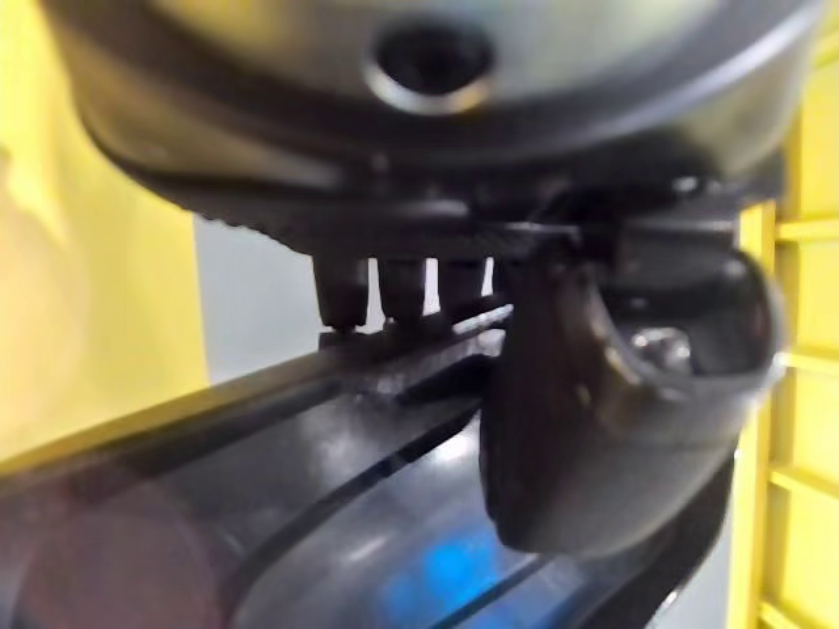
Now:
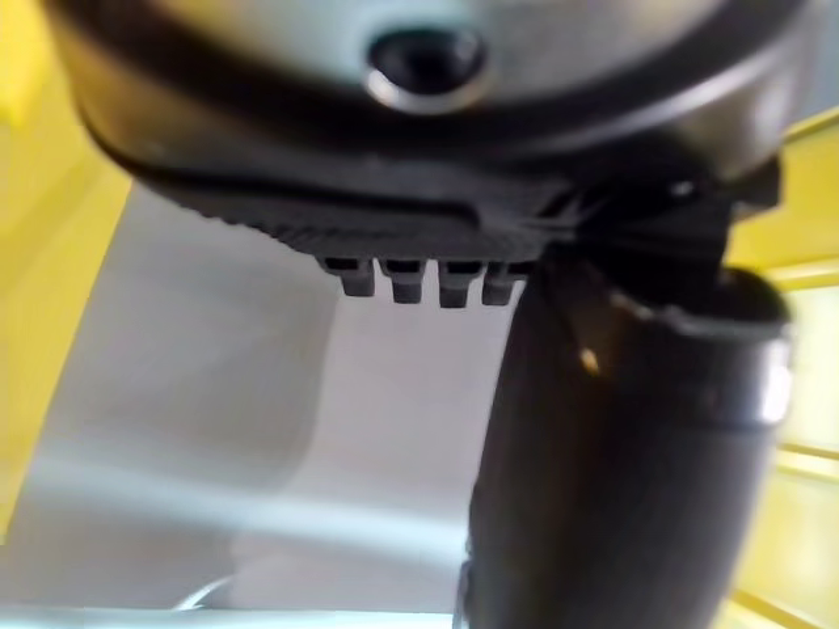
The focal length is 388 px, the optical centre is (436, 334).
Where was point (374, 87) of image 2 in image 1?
moved
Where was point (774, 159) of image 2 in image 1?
on the gripper
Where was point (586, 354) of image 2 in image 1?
moved
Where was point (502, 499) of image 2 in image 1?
on the gripper
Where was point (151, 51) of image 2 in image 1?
on the gripper
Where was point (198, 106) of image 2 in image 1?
on the gripper
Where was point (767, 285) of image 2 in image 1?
on the gripper
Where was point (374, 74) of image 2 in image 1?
moved
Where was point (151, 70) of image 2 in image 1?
on the gripper
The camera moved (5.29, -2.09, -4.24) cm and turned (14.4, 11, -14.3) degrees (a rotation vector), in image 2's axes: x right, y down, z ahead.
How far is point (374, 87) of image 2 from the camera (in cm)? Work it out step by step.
Same point in image 1: it moved, so can't triangulate
Depth ~ 4.2 cm
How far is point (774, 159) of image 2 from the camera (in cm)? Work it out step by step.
Same point in image 1: it moves with the camera, so can't triangulate
Depth ~ 4.7 cm
